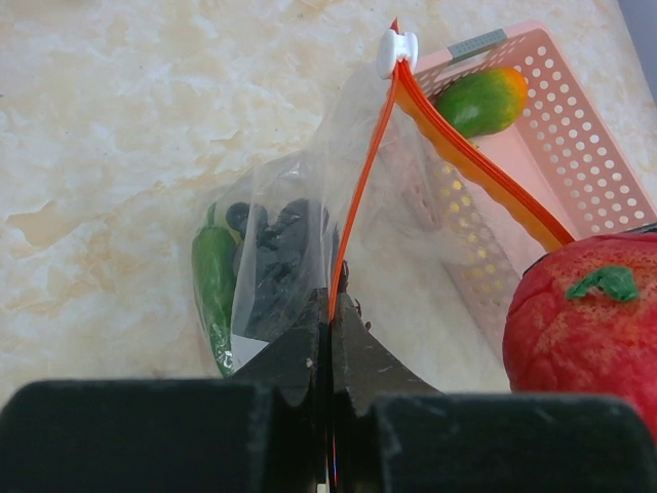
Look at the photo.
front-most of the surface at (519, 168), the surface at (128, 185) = surface at (128, 185)
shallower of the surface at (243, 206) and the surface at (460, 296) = surface at (243, 206)
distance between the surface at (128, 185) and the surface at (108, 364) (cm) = 12.6
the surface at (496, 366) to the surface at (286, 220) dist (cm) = 25.5
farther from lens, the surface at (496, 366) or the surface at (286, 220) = surface at (496, 366)
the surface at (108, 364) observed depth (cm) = 29.0
